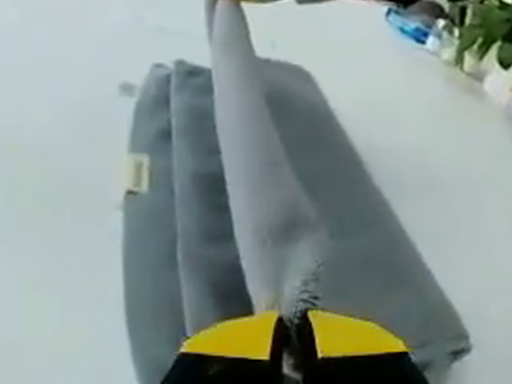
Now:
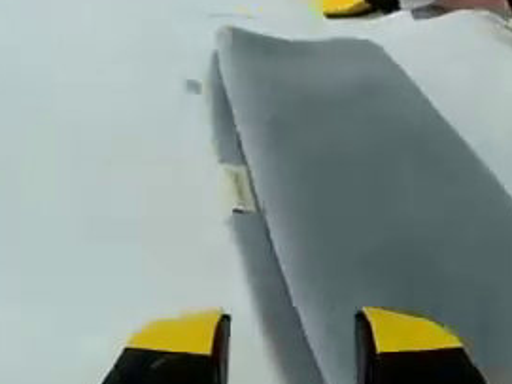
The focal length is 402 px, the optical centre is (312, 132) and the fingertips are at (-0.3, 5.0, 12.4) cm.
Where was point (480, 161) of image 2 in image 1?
[380, 187]
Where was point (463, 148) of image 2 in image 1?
[366, 173]
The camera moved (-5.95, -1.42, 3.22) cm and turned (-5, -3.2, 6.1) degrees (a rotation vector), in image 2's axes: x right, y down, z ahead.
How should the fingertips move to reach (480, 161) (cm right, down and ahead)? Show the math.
Match in image 1: (380, 187)
Lens distortion: too large to triangulate
Depth ≈ 31.4 cm
Right of the camera ≈ 14.1 cm
Down from the camera ≈ 2.5 cm
From the fingertips = (right, down, depth) - fingertips = (14.1, 2.5, 31.4) - (-0.3, 5.0, 12.4) = (14.4, -2.5, 19.0) cm
Between the fingers? no
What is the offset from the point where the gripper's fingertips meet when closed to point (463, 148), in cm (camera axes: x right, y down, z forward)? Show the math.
Match in image 1: (366, 173)
Lens distortion: too large to triangulate
Depth ≈ 32.6 cm
Right of the camera ≈ 13.0 cm
Down from the camera ≈ 1.4 cm
From the fingertips = (right, down, depth) - fingertips = (13.0, 1.4, 32.6) - (-0.3, 5.0, 12.4) = (13.3, -3.6, 20.2) cm
Between the fingers? no
